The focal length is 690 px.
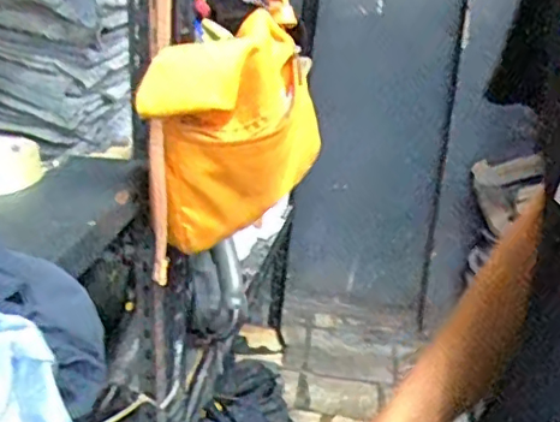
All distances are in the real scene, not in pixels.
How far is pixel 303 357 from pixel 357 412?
15.22 inches

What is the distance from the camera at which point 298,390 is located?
222.2cm

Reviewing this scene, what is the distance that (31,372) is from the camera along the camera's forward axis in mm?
267

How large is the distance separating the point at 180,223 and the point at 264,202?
0.08 metres

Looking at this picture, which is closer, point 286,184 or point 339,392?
point 286,184

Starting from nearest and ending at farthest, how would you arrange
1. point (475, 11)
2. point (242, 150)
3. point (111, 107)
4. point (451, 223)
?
1. point (242, 150)
2. point (111, 107)
3. point (475, 11)
4. point (451, 223)

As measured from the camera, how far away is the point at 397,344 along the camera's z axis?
8.599ft

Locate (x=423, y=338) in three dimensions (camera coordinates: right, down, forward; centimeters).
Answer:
(55.1, 48.9, 265.4)

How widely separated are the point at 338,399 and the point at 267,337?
66.2cm

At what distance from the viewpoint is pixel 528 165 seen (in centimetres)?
227.0

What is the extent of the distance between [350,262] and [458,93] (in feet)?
2.76

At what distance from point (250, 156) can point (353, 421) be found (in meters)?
1.68

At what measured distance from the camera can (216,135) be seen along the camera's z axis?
21.66 inches

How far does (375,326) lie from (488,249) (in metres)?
0.69

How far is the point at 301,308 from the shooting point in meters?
2.67

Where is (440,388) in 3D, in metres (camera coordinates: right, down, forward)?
(0.126, 0.140, 0.543)

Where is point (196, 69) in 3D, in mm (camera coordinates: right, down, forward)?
(-63, -107, 515)

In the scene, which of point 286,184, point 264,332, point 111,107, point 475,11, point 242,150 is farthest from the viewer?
point 475,11

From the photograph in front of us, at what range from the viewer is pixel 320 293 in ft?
8.88

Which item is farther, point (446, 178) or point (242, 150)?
point (446, 178)

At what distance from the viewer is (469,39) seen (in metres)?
2.20

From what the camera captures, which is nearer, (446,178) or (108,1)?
(108,1)

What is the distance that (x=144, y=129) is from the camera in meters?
0.63
